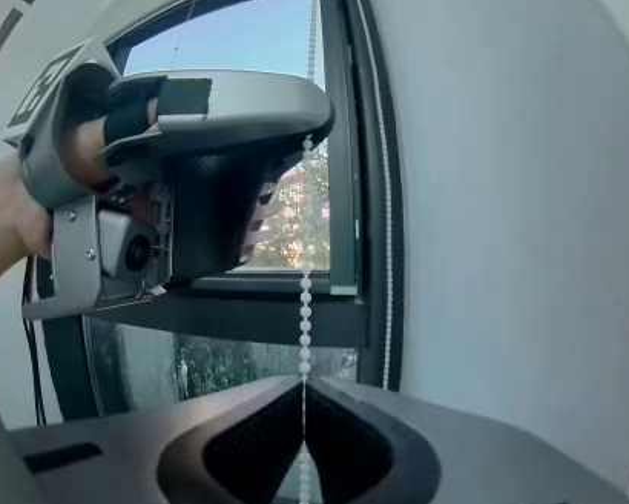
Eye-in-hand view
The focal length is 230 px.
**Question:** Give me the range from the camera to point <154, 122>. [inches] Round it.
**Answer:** 4 inches.

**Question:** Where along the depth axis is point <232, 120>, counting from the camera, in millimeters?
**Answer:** 102 millimeters.

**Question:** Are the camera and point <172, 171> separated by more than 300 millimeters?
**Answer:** No.

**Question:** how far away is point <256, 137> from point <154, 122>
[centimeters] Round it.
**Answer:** 6 centimeters.

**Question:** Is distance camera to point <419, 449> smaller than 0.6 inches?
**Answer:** No.

